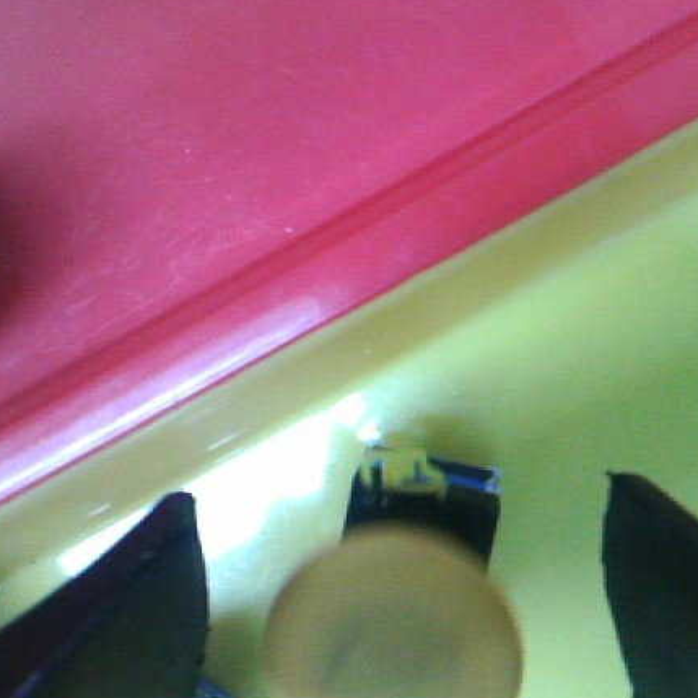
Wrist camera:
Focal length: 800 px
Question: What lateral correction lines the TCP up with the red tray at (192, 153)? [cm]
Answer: 5.4 centimeters left

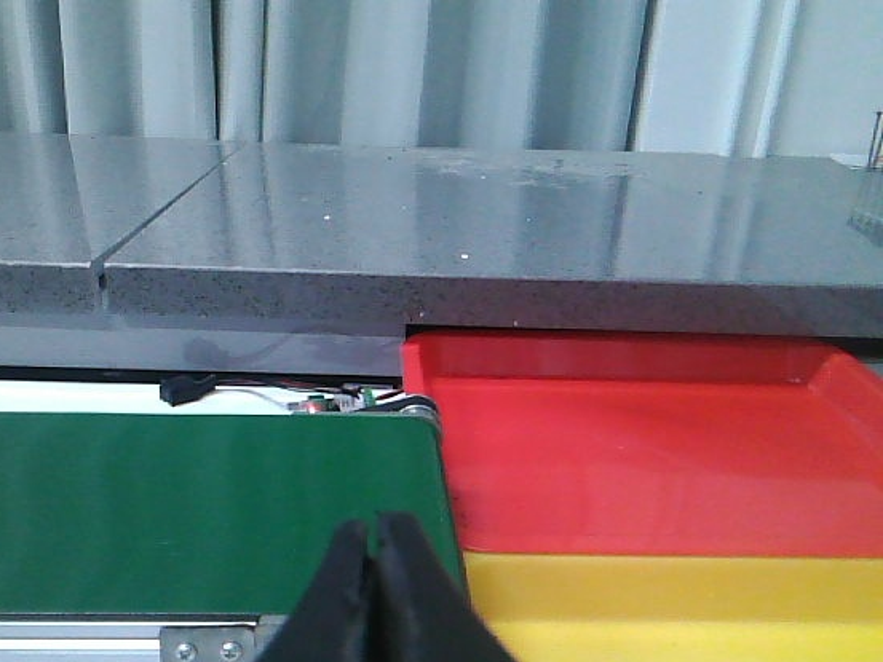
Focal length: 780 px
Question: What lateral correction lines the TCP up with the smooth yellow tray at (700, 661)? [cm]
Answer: 14.4 centimeters right

